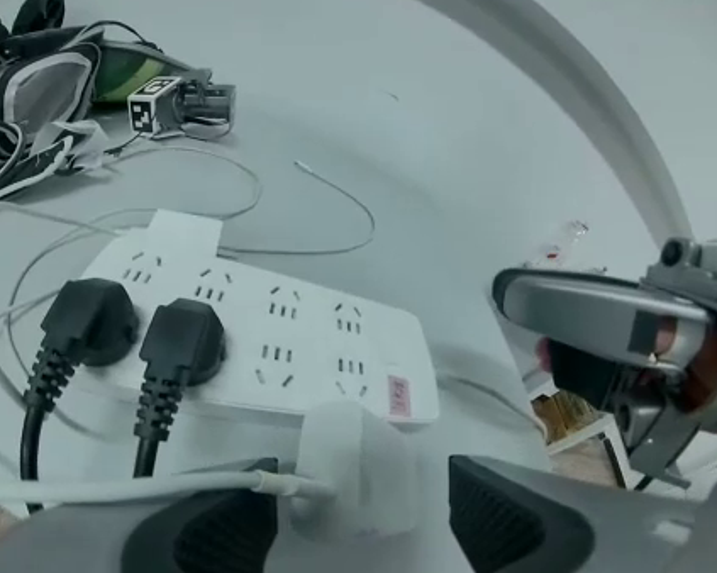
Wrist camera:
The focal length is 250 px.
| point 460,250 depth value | 55.2 centimetres |
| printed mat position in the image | not visible |
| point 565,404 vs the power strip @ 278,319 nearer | the power strip @ 278,319 |
